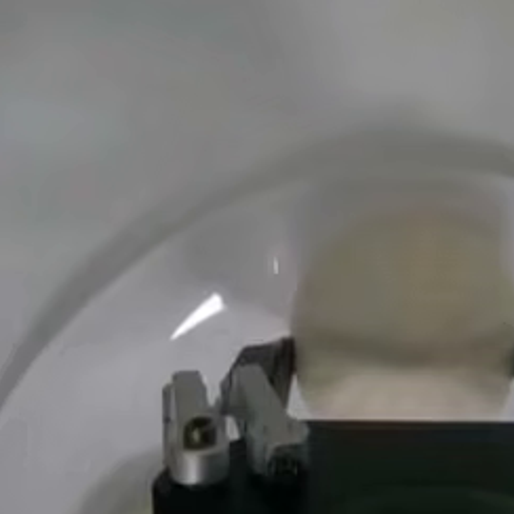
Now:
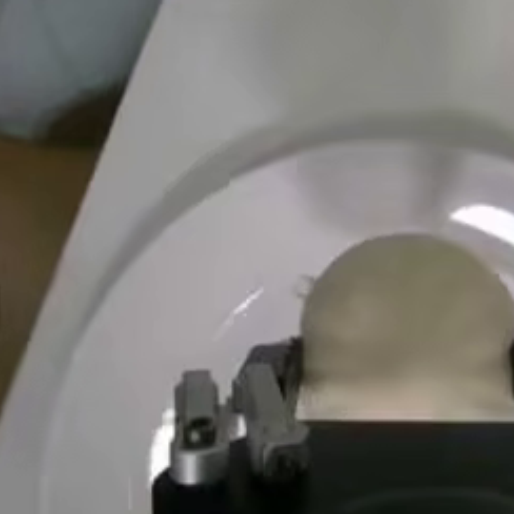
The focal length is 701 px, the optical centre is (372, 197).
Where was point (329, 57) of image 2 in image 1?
[165, 129]
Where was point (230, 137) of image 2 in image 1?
[74, 268]
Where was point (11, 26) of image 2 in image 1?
out of view
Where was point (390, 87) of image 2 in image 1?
[250, 137]
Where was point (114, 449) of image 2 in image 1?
out of view
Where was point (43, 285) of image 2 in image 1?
hidden
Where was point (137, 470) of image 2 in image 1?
out of view
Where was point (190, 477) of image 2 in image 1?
on the gripper
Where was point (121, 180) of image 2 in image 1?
out of view
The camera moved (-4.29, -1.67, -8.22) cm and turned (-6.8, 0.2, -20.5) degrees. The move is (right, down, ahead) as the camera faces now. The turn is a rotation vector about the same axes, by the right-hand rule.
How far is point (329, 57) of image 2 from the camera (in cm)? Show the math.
In image 1: (165, 129)
Lens distortion: small
Without the rotation = (165, 129) rotated by (6.8, -0.2, 20.5) degrees = (210, -26)
Parallax in x = 210 - 329 = -119 px
Pixels from centre = 210 - 372 = -162 px
Depth = (focal length * move right - pixels from centre * move ahead) / parallax = (701 * (-4.29) - (-162) * (-8.22)) / (-119) = (-3007.29 - 1331.64) / (-119) = -4338.93 / (-119) = 36.5 cm
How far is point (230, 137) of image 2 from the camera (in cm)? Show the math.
In image 1: (74, 268)
Lens distortion: small
Without the rotation = (74, 268) rotated by (6.8, -0.2, 20.5) degrees = (79, 77)
Parallax in x = 79 - 230 = -151 px
Pixels from centre = 79 - 372 = -293 px
Depth = (focal length * move right - pixels from centre * move ahead) / parallax = (701 * (-4.29) - (-293) * (-8.22)) / (-151) = (-3007.29 - 2408.46) / (-151) = -5415.75 / (-151) = 35.9 cm
